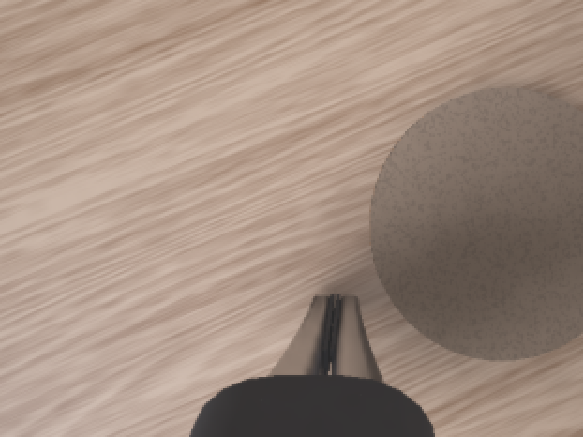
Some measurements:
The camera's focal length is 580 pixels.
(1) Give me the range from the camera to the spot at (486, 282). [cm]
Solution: 18.6 centimetres
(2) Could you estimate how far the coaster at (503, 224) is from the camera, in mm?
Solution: 184 millimetres
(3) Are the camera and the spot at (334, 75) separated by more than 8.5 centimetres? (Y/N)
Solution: Y
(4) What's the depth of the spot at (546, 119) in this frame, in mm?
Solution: 180 millimetres
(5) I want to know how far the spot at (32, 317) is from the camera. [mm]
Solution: 200 millimetres
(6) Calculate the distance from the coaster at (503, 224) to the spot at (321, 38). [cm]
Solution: 8.6 centimetres
